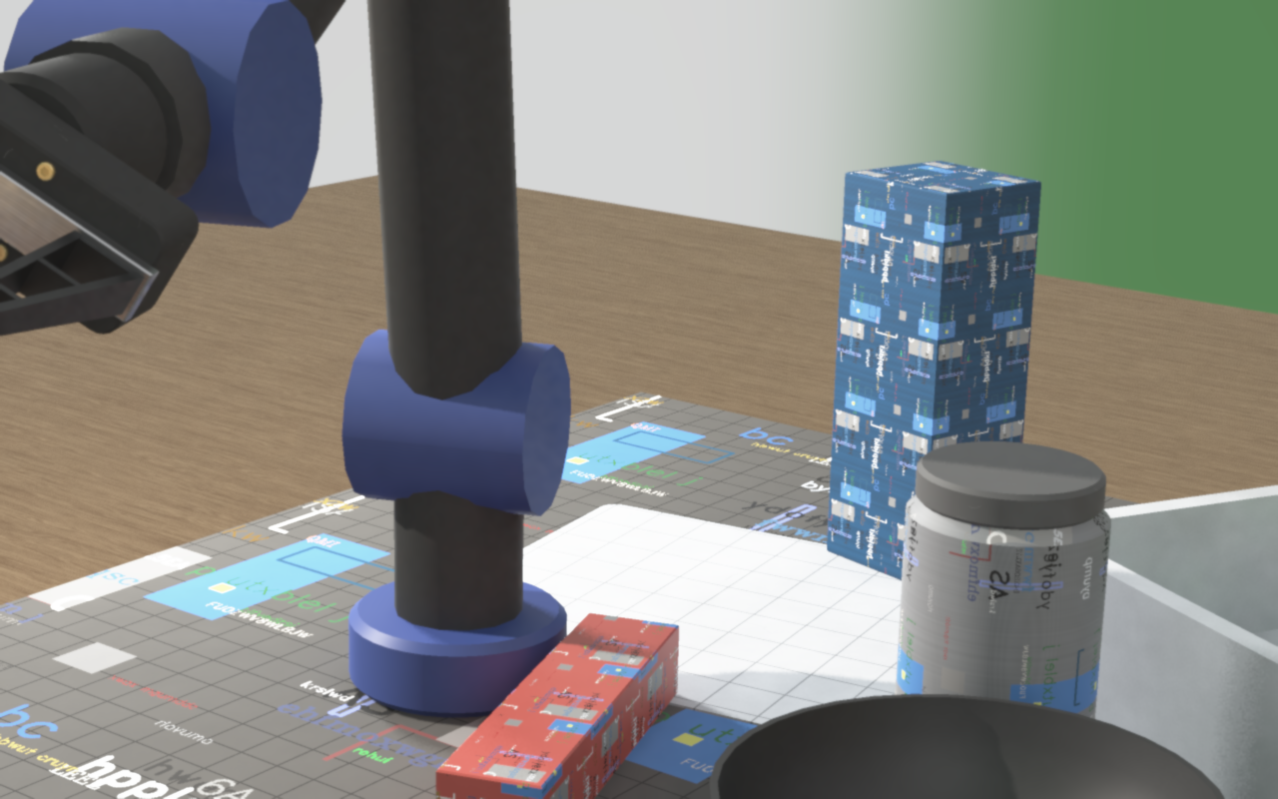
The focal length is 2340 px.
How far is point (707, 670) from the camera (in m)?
1.11
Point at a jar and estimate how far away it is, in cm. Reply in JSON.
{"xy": [1004, 575], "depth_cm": 92.7}
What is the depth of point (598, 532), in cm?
130.0
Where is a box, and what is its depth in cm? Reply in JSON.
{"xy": [570, 715], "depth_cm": 96.9}
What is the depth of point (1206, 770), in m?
0.98
